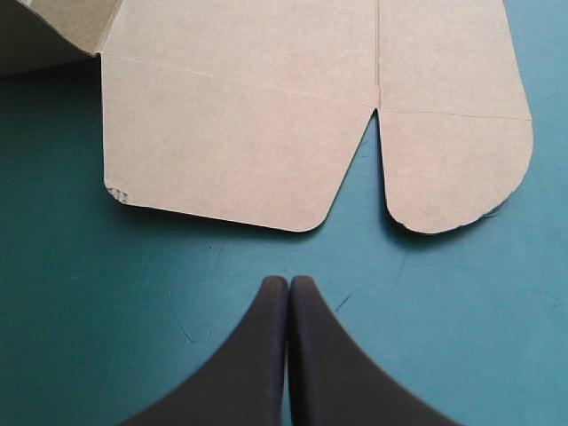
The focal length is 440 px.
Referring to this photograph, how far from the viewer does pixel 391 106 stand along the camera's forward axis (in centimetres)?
29.2

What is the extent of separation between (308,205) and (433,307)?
0.281 ft

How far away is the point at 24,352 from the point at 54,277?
3.9 cm

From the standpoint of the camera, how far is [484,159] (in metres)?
0.269

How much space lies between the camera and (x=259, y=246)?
0.247 metres

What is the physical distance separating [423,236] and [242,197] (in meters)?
0.106

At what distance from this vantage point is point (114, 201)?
26.4 centimetres

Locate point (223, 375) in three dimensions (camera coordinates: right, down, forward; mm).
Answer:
(-10, 30, 73)

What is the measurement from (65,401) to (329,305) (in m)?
0.135

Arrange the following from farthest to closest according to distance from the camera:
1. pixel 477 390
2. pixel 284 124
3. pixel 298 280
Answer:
pixel 284 124
pixel 477 390
pixel 298 280

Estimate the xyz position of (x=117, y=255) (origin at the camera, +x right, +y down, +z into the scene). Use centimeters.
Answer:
(-9.2, 3.5, 24.5)

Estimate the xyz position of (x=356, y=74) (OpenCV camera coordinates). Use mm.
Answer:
(52, -83, 308)

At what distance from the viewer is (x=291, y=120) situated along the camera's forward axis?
0.284m

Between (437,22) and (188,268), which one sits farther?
(437,22)

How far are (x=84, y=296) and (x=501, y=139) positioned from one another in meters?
0.261

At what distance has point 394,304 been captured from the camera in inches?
9.04

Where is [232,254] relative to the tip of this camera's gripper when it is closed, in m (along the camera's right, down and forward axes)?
(-0.030, 0.003, 0.123)

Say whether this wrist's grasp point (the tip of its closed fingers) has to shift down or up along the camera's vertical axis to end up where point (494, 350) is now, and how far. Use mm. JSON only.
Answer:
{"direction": "down", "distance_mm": 46}

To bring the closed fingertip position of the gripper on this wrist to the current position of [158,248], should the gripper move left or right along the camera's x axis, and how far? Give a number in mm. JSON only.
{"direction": "left", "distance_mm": 71}

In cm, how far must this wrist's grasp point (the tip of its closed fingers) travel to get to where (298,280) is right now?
1.2

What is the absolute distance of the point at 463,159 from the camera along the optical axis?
0.881 feet

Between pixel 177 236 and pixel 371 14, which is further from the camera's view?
pixel 371 14

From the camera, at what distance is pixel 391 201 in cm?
25.4

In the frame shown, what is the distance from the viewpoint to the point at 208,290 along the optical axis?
0.771 feet

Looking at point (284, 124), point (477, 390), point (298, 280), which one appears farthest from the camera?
point (284, 124)

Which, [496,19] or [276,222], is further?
[496,19]

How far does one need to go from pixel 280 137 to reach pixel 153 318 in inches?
5.08
